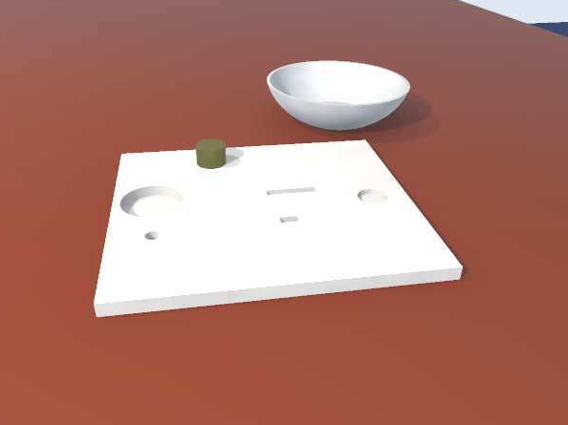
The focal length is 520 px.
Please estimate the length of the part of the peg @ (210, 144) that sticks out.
~0.6 inches

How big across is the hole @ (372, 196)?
~0.8 inches

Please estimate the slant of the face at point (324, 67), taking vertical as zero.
~23 deg

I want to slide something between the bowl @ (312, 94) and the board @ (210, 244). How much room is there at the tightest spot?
~0.8 inches

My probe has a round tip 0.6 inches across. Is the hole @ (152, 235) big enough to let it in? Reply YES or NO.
NO

